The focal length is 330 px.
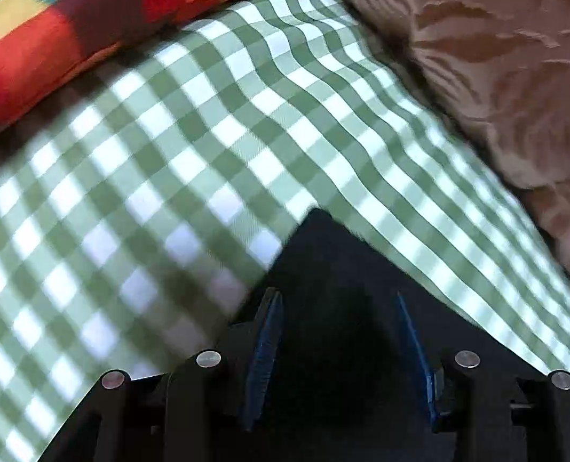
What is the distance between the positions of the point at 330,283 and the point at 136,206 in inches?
3.93

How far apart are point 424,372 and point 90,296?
135 millimetres

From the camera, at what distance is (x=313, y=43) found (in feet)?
0.624

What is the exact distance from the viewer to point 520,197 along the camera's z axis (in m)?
0.218

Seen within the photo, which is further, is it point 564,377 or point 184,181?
point 184,181

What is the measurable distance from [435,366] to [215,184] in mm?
125

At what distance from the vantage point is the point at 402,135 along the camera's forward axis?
7.71 inches

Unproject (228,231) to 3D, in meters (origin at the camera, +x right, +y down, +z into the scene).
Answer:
(-0.027, 0.000, 0.154)

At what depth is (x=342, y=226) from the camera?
0.553 feet

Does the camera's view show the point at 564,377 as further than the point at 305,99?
No

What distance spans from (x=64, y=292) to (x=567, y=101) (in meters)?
0.273

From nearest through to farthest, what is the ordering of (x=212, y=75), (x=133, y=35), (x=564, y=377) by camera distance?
(x=564, y=377)
(x=133, y=35)
(x=212, y=75)

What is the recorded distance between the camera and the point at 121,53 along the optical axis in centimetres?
14.4

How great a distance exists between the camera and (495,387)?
59 mm

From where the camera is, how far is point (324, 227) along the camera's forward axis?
166 millimetres

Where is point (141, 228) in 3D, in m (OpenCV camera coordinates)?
(-0.067, -0.001, 0.142)

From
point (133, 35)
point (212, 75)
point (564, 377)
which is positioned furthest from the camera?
point (212, 75)

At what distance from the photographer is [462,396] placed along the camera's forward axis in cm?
6.3

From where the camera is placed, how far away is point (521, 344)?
17.4 centimetres

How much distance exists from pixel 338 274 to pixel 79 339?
0.129 meters

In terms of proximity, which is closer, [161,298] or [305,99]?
[161,298]

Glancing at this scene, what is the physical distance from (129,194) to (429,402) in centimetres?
14.4

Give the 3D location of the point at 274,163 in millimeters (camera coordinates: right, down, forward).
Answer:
(-6, -35, 167)
